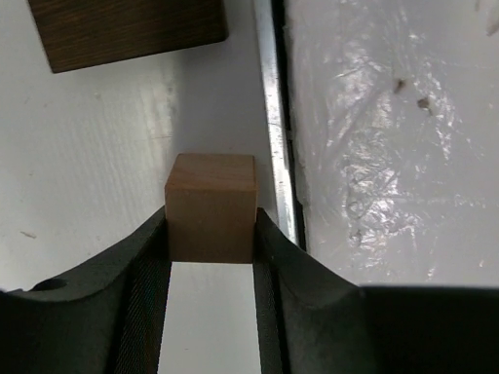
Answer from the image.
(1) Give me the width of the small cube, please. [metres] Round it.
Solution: 0.03 m
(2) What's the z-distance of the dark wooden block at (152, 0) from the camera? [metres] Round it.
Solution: 0.12 m
